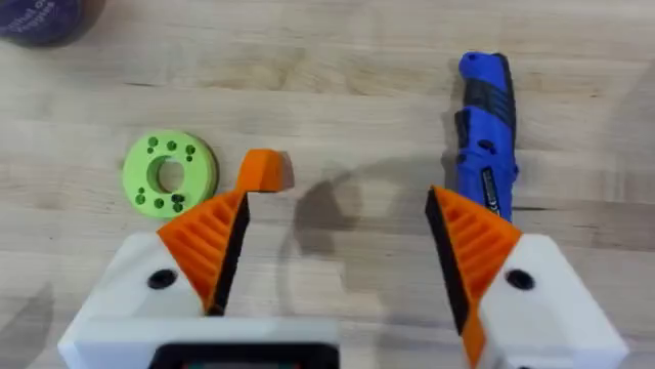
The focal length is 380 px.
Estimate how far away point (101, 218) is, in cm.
38.8
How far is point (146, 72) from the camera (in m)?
0.39
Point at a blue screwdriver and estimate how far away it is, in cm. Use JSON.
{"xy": [486, 127], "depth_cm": 33.7}
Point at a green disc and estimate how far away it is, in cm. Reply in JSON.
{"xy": [171, 174], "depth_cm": 38.5}
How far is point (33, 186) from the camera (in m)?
0.39
